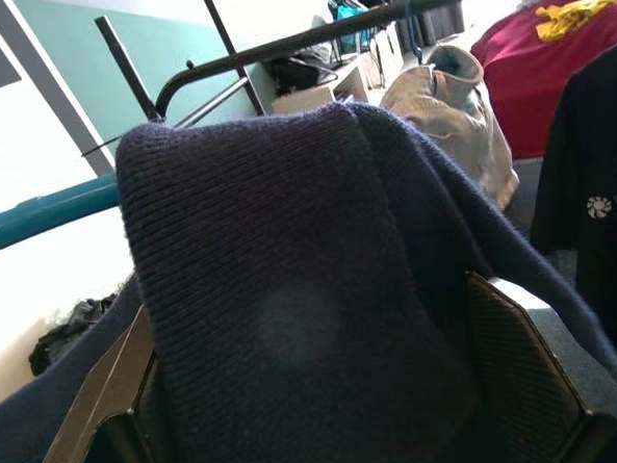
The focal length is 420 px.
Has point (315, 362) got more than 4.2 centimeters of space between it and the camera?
yep
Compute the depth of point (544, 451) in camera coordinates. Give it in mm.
About 73 millimeters.
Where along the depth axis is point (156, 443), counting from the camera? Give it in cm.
Looks like 6.8 centimeters.
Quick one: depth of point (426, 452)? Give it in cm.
Maybe 8.8 centimeters.
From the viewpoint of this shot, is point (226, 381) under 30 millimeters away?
nope
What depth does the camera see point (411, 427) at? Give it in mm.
Looks like 88 millimeters.
